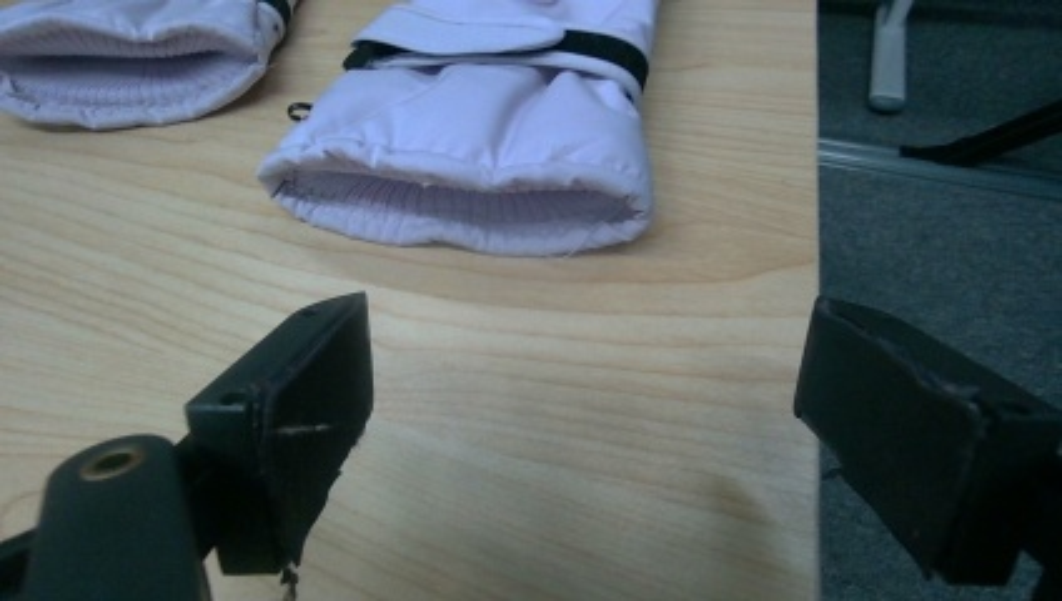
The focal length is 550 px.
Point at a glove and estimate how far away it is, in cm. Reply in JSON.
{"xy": [467, 146], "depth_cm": 14.1}
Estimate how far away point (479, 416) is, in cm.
12.9
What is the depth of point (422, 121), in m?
0.148
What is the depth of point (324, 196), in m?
0.168
